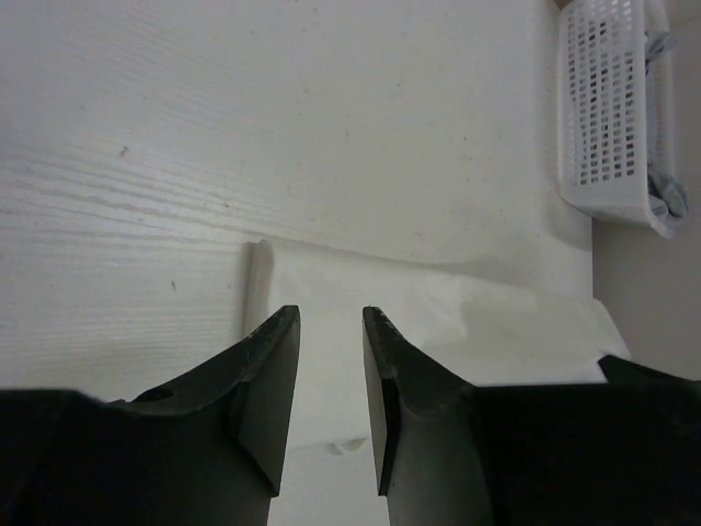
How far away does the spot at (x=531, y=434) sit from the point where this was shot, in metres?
About 0.032 metres from the camera.
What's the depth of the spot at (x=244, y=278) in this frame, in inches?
Somewhere near 9.2 inches.
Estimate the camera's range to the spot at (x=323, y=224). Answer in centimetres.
27.5 centimetres from the camera.
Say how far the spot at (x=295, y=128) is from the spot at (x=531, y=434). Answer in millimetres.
Somewhere around 253 millimetres.
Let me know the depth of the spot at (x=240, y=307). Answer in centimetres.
The camera is 23.2 centimetres from the spot at (x=240, y=307).
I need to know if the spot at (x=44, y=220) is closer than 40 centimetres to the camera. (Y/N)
Y
